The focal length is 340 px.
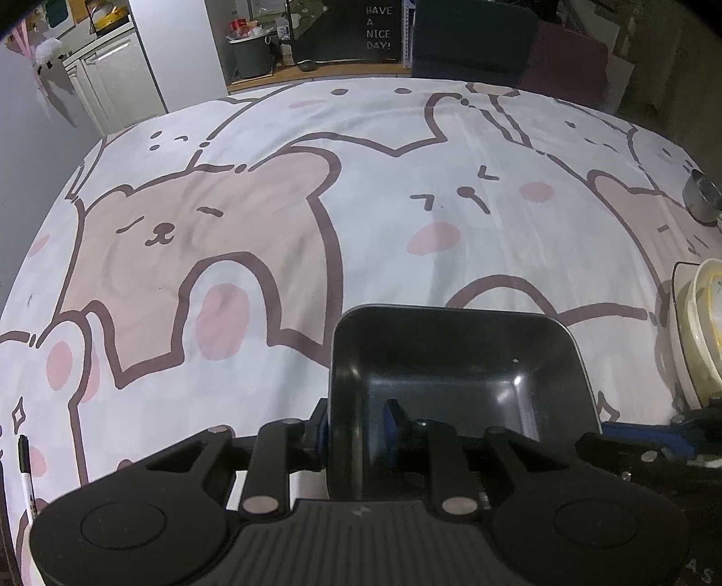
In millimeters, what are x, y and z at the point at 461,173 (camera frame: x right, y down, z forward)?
(98, -153, 295)

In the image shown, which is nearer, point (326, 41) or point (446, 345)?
point (446, 345)

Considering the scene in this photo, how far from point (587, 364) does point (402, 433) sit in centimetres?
18.4

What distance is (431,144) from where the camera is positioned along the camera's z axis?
0.317m

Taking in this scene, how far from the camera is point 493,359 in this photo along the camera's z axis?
0.620 ft

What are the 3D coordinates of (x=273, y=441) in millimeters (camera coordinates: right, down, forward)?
(-25, 32, 90)

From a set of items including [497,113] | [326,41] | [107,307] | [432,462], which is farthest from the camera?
[326,41]

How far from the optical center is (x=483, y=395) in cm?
19.2

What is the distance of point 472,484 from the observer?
66 millimetres

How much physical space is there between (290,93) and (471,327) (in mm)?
431

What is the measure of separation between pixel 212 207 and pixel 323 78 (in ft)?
5.945

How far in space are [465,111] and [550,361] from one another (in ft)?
1.155

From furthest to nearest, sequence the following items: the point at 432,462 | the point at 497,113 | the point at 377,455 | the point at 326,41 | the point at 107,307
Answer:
the point at 326,41
the point at 497,113
the point at 107,307
the point at 377,455
the point at 432,462

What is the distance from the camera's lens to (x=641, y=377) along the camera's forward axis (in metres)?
0.200

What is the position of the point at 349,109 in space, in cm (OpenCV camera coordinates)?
(-1.4, -27.5, 35.6)

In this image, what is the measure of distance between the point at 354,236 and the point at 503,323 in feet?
0.457

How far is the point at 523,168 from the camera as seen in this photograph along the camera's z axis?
0.304m

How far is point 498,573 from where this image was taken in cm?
3.9

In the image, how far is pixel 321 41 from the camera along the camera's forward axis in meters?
1.364

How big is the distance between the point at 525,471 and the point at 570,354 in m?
0.121

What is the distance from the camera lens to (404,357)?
18.3 centimetres

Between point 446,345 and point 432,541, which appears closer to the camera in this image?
point 432,541

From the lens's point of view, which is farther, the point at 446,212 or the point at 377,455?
the point at 446,212
